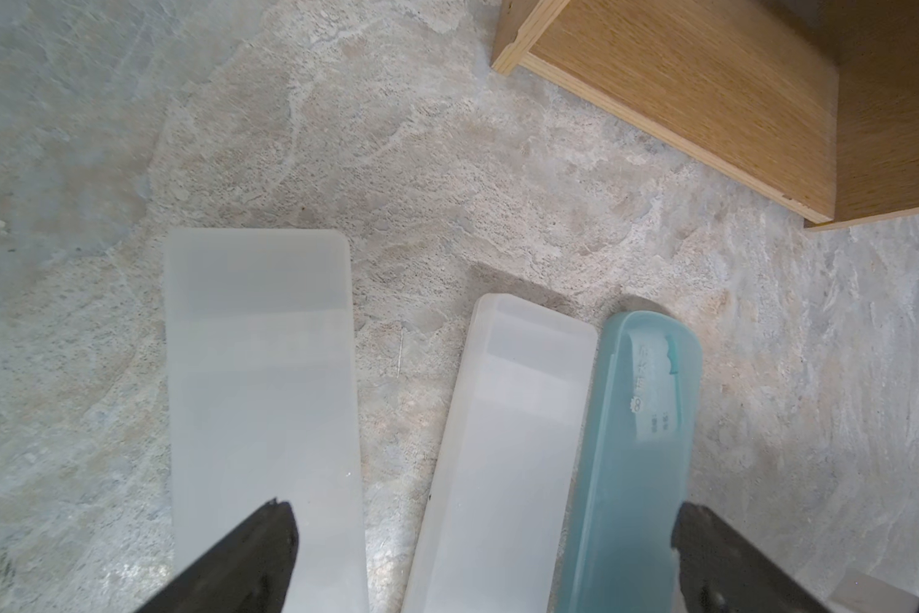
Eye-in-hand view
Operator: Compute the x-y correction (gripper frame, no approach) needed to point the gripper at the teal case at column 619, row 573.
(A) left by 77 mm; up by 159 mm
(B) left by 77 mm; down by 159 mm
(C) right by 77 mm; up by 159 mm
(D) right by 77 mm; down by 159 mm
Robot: (D)
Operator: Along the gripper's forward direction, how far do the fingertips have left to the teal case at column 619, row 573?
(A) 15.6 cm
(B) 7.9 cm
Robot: (B)
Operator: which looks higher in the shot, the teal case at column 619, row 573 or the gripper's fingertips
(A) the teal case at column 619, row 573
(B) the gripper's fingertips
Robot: (B)
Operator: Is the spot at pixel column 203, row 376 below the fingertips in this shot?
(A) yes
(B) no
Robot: (B)
